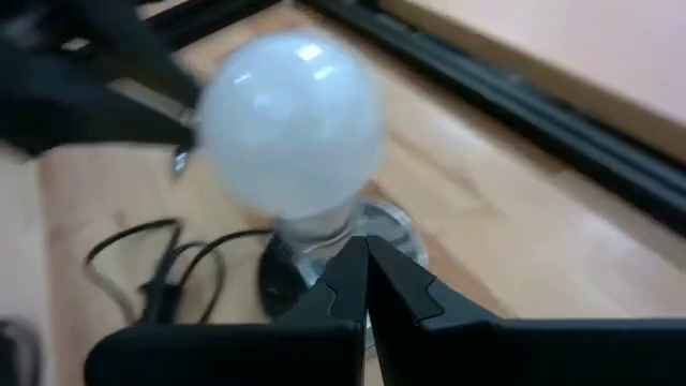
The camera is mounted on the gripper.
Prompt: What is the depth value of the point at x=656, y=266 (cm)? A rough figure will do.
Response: roughly 19cm

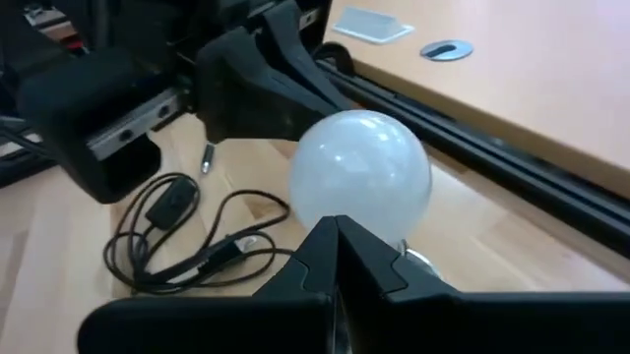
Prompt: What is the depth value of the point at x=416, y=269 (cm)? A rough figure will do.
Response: roughly 7cm

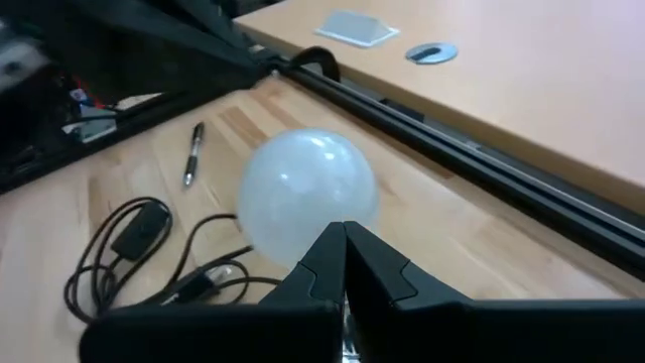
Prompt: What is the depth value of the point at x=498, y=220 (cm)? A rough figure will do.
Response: roughly 26cm

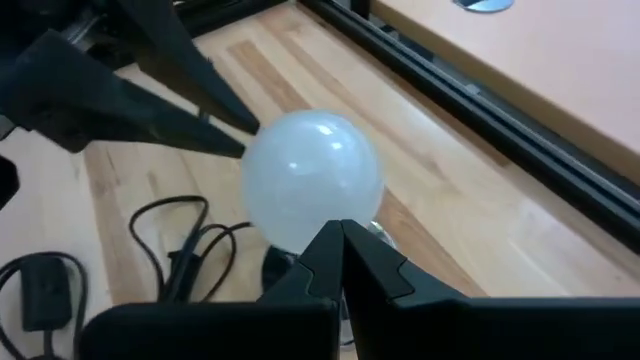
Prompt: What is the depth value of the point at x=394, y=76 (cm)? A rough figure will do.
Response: roughly 36cm

